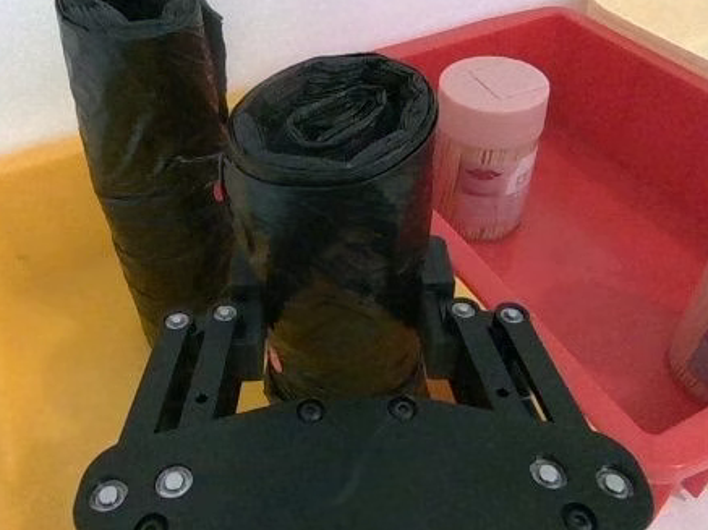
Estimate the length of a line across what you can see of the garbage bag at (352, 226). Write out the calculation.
Physical size ≈ 4.8 cm
Endpoints: (234, 226), (428, 226)
Size in the image = 428 - 234 = 194 px
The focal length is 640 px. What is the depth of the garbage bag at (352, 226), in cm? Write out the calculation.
Distance = focal length * physical size / size in the image = 640 * 4.8 / 194 = 15.8 cm
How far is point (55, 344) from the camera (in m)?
0.302
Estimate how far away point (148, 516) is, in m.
0.099
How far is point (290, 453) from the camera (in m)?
0.107
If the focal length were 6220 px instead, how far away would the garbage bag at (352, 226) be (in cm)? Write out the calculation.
Distance = focal length * physical size / size in the image = 6220 * 4.8 / 194 = 153.9 cm
